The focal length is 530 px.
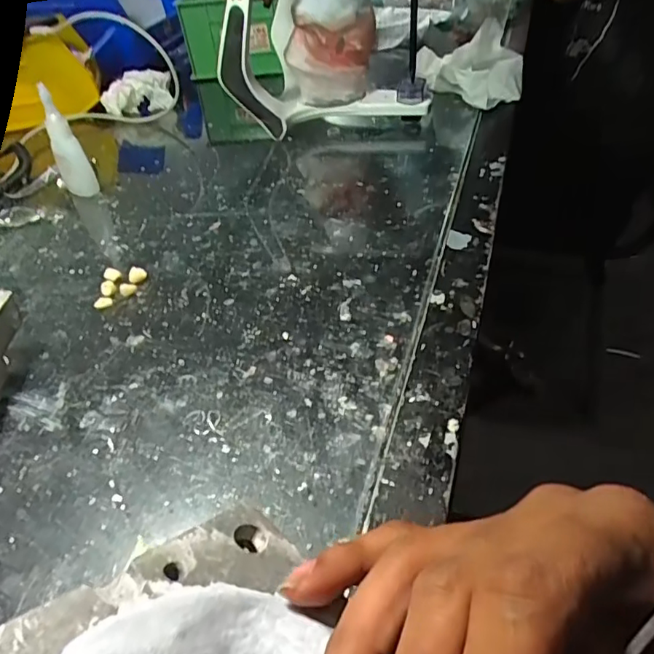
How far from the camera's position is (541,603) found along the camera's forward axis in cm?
10.9

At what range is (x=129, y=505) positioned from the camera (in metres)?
0.236

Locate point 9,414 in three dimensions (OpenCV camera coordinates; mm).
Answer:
(-167, 46, 279)

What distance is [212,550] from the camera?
0.164 meters

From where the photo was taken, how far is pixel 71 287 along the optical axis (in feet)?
1.188

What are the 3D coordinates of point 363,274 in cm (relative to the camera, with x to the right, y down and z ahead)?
(2.4, -3.4, 34.9)

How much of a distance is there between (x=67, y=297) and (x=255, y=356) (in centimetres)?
14.8

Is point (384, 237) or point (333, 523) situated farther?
point (384, 237)

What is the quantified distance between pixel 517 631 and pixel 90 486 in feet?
0.660

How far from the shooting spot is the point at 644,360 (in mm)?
1304

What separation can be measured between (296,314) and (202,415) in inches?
3.43

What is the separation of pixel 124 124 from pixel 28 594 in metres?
0.525

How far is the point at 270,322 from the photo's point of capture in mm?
319

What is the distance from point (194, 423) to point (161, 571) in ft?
0.385

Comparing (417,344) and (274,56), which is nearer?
(417,344)

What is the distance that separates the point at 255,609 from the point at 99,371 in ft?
0.625

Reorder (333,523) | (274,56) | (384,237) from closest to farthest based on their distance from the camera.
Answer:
(333,523), (384,237), (274,56)

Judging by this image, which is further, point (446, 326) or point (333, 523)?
point (446, 326)

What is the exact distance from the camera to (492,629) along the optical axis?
0.360 feet

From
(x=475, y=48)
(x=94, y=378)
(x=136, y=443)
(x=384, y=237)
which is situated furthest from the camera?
(x=475, y=48)

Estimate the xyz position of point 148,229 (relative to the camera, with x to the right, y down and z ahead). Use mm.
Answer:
(-138, -76, 411)

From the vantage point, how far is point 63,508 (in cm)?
23.7

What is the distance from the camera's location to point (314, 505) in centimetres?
23.1
